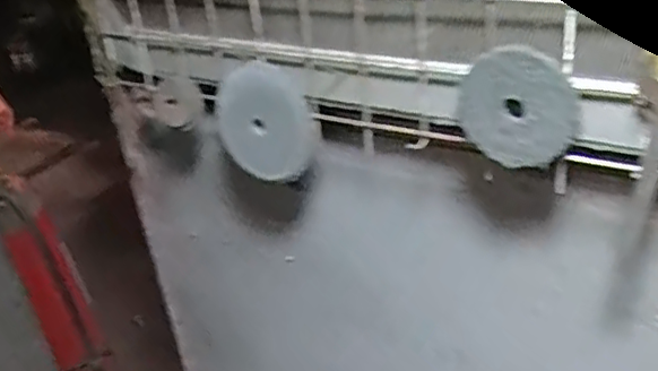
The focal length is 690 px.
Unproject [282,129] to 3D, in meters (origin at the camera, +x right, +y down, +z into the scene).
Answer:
(-0.043, -0.051, 0.631)

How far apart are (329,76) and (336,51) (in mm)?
23

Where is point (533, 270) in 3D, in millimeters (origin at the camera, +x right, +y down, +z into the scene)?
(185, 77, 624)

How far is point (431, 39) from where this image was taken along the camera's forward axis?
51.9cm

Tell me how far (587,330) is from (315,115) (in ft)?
1.013

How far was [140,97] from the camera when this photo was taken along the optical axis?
2.483ft

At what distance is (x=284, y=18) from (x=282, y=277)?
333mm

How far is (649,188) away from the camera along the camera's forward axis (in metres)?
0.467

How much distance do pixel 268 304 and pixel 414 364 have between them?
19.9 centimetres

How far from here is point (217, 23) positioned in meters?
0.643

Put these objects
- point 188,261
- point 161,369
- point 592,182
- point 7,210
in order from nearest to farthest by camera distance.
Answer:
point 592,182, point 188,261, point 7,210, point 161,369

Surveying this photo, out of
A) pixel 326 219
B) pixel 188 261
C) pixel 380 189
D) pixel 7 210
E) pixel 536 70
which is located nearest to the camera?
pixel 536 70

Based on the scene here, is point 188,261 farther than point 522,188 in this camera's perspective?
Yes

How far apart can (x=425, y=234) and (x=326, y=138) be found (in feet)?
0.464

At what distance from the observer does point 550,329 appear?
64.0 cm

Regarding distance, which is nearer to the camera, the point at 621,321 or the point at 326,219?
the point at 621,321

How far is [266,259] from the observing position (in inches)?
32.01

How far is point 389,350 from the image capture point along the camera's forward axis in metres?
0.773

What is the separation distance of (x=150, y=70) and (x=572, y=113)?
440 mm

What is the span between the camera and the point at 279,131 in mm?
634

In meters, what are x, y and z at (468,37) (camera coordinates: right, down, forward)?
(0.100, -0.106, 0.494)

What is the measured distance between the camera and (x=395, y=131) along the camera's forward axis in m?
0.578
